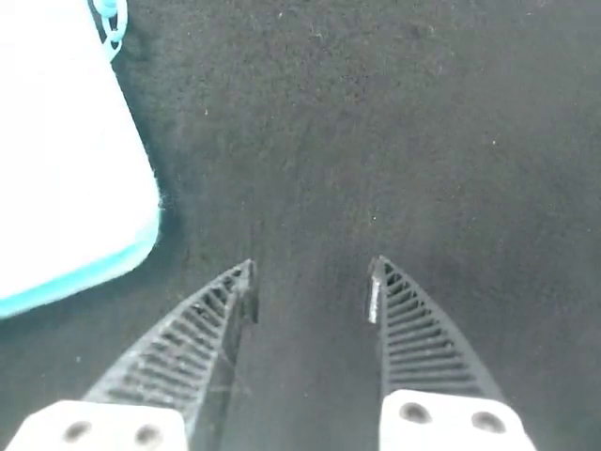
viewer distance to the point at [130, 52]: 206mm
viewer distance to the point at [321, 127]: 203mm
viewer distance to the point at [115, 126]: 195mm
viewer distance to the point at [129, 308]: 179mm
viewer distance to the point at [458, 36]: 217mm
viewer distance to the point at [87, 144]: 192mm
